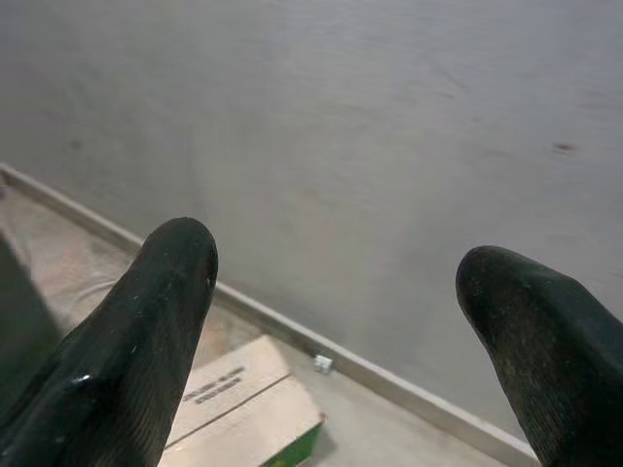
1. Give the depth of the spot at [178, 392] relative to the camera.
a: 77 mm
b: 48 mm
a
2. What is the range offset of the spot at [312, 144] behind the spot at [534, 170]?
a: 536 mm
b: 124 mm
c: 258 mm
b
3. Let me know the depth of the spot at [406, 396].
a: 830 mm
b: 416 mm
a
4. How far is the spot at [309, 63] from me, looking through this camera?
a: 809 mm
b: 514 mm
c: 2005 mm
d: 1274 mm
b
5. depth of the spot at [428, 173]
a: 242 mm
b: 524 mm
b
